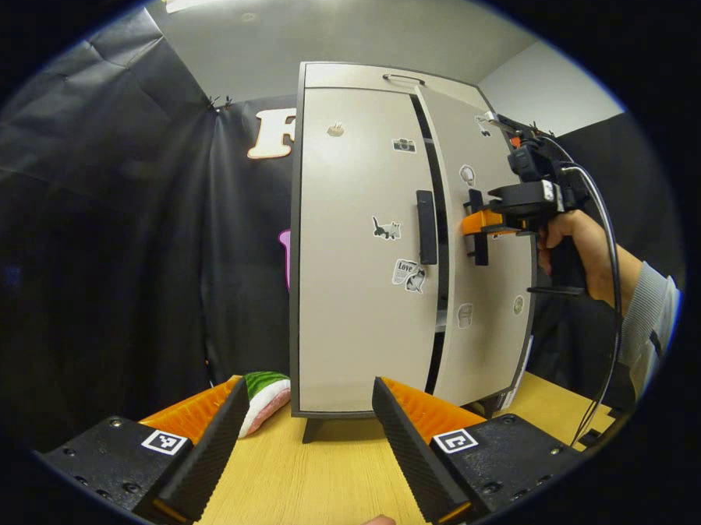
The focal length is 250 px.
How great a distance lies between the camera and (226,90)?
845 millimetres

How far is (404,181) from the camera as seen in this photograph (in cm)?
44.1

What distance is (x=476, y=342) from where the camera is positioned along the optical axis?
419mm

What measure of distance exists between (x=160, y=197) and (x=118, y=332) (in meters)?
0.44

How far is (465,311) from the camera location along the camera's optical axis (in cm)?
40.8

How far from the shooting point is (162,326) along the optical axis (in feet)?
1.75

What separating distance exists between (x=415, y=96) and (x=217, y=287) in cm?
93.2

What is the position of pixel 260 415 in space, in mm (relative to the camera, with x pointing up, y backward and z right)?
(-400, -443, -190)

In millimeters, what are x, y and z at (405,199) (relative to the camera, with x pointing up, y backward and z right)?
(130, -439, 103)

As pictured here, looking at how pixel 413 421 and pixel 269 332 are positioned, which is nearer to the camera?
pixel 413 421

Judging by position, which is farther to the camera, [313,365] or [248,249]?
[248,249]

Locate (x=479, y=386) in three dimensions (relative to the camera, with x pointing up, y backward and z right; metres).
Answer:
(-0.293, -0.424, 0.294)

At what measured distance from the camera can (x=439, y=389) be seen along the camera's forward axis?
0.40 meters

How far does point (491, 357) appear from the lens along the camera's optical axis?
432mm

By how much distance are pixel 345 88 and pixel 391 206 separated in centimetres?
35.7

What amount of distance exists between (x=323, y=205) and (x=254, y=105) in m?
0.90

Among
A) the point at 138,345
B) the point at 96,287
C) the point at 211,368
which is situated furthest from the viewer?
the point at 211,368

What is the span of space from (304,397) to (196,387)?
1.829ft

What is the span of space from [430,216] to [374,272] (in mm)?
147

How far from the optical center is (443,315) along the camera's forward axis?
1.448 ft

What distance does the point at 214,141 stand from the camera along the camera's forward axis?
0.83 m

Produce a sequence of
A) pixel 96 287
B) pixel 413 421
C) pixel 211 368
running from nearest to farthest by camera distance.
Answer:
pixel 413 421 → pixel 96 287 → pixel 211 368

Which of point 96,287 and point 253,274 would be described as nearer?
point 96,287
